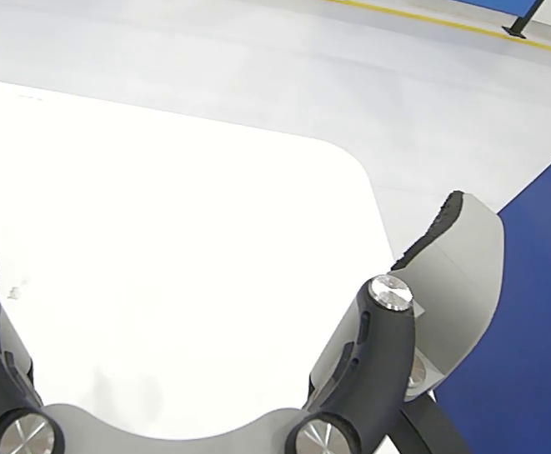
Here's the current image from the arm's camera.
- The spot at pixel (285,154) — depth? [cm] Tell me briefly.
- The camera is separated from the spot at pixel (285,154) by 41.9 centimetres.
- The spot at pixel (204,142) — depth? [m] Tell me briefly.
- The distance from the camera to the spot at pixel (204,142) is 0.393 metres.
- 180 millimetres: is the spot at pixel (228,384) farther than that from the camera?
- yes
